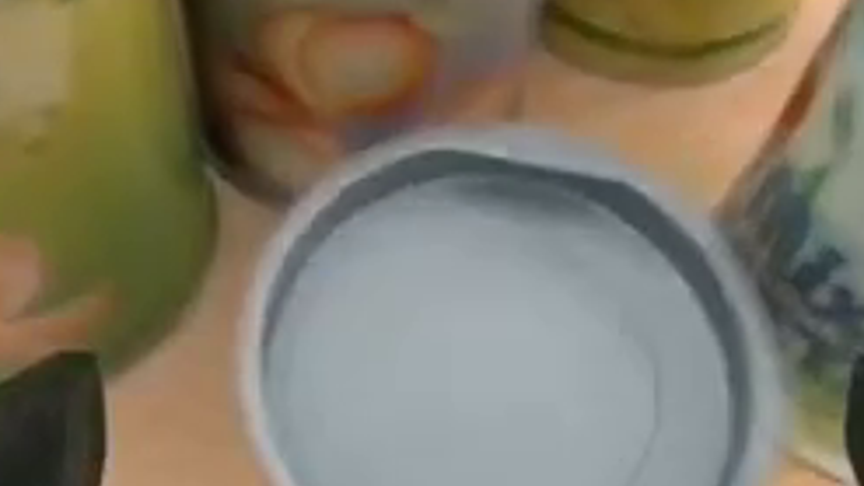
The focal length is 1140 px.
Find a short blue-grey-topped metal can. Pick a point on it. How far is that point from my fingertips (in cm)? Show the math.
Where the fingertips would meet: pixel (495, 394), depth ≈ 10.9 cm
Short blue-grey-topped metal can: pixel (501, 386), depth ≈ 13.5 cm
Forward = object depth − fingertip depth = 13.5 − 10.9 = 2.6 cm
Right of the fingertips ≈ 0.3 cm
Down from the fingertips ≈ 0.4 cm
Distance = √(forward² + right² + down²) = √(2.6² + 0.3² + 0.4²) = 2.6 cm
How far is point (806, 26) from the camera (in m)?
0.239
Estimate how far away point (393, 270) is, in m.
0.142
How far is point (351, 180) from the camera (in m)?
0.144
